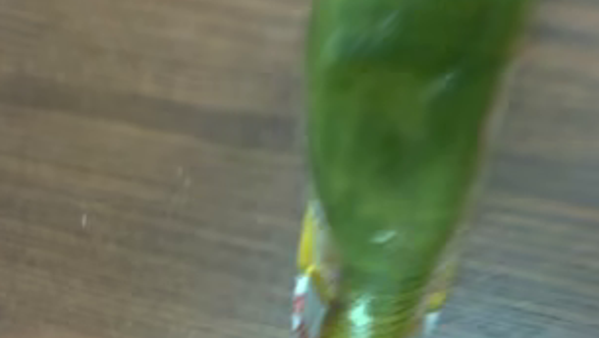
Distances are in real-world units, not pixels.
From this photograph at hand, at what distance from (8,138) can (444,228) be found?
0.159m

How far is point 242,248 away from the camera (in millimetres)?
203

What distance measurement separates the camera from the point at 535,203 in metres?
0.172

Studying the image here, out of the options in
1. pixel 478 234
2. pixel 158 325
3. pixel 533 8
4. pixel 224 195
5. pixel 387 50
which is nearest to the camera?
pixel 387 50

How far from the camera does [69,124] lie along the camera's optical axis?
0.210 m

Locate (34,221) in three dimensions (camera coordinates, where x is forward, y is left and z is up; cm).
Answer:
(22.5, 9.3, -1.8)

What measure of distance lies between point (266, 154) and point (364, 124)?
2.96 inches

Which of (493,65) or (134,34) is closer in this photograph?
(493,65)

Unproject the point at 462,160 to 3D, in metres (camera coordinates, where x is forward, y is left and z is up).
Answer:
(0.122, -0.031, 0.002)

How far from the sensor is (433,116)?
117mm

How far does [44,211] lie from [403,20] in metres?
0.157

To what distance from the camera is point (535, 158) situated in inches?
6.63

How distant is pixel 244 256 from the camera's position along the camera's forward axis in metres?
0.204

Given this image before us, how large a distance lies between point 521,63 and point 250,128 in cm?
7.8

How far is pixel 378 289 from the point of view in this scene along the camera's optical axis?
12.8 centimetres

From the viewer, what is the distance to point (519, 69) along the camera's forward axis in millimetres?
163

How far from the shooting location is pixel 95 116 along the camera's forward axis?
0.675 ft

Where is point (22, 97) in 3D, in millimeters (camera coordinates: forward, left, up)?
(212, 91, 24)

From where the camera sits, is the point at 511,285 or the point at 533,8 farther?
the point at 511,285

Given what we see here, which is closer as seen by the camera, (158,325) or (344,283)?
(344,283)

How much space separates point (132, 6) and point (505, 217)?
124 millimetres

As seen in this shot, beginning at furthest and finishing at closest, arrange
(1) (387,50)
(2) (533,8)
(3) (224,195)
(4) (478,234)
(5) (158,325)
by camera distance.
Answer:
(5) (158,325)
(3) (224,195)
(4) (478,234)
(2) (533,8)
(1) (387,50)
